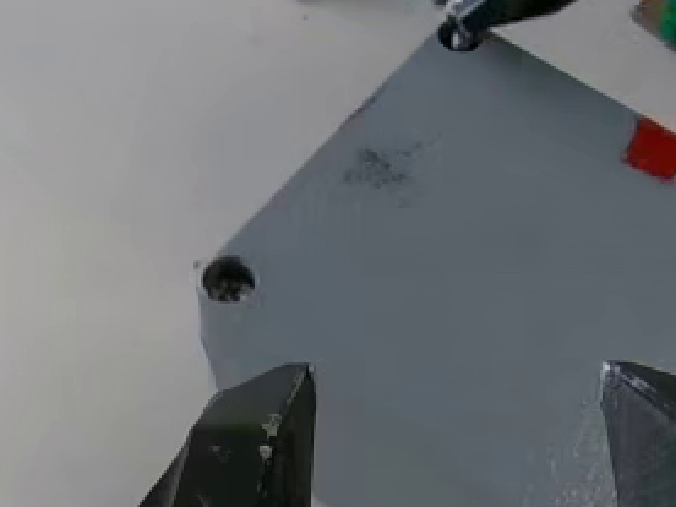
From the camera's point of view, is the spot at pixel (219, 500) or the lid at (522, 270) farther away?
the lid at (522, 270)
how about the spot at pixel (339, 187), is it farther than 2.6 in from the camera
yes
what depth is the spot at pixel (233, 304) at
~13.8 cm
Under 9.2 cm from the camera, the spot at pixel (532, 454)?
no
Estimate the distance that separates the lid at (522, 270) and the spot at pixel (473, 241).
~0.8 cm
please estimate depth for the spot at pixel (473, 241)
~14.3 cm
